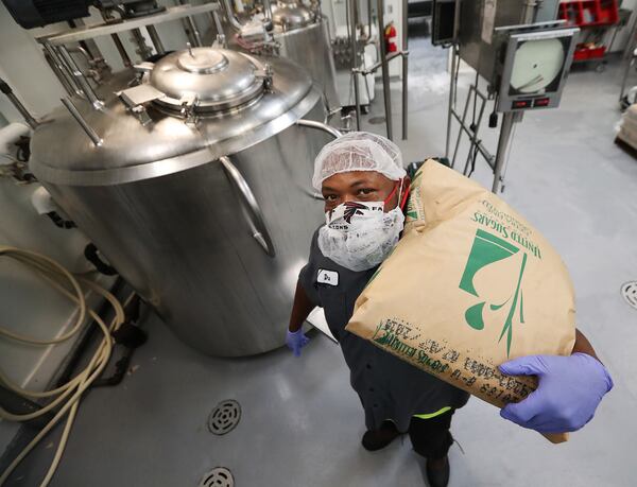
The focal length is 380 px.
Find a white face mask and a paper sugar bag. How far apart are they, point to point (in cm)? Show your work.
White face mask: pixel (360, 233), depth ≈ 81.6 cm
Paper sugar bag: pixel (467, 290), depth ≈ 71.5 cm
Offset in the image plane ≈ 22.1 cm
Depth offset = 81.6 - 71.5 = 10.1 cm
Distance = sqrt(offset in the image plane^2 + depth offset^2) = sqrt(22.1^2 + 10.1^2) = 24.3 cm
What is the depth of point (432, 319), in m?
0.715
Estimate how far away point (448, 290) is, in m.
0.714
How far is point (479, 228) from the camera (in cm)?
76.0
